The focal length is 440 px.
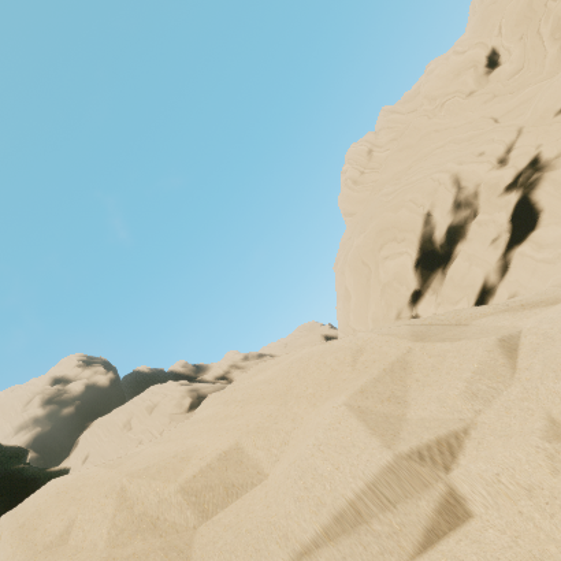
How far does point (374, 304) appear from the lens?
37.0 metres

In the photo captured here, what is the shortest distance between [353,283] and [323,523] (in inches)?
1541

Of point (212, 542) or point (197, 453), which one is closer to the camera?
point (212, 542)

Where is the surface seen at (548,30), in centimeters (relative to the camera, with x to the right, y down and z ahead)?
(2034, -1922, 3898)

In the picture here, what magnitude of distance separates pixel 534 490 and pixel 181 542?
1308 mm

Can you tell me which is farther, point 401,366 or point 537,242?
point 537,242

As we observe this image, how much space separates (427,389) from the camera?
189cm

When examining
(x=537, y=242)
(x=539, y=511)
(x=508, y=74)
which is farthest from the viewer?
(x=508, y=74)

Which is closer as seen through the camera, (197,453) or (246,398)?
(197,453)

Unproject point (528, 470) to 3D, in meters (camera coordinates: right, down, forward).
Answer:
(0.76, 0.60, 1.45)

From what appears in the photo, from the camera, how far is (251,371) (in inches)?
137

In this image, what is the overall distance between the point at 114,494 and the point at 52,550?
1.21ft

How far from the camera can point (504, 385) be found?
1.76m

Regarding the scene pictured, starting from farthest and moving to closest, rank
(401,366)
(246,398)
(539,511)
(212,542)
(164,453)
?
(246,398) → (164,453) → (401,366) → (212,542) → (539,511)

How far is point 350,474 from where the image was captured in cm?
160

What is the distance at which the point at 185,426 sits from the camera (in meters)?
2.91

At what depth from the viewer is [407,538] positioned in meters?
1.45

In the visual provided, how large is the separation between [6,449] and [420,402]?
2040 centimetres

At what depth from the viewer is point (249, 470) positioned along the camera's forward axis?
1.98 m

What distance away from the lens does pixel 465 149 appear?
38.7 metres

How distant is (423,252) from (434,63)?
80.2 feet

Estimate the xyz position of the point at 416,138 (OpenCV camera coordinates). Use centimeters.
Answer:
(1298, -1375, 4679)

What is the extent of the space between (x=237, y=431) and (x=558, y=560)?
4.48ft
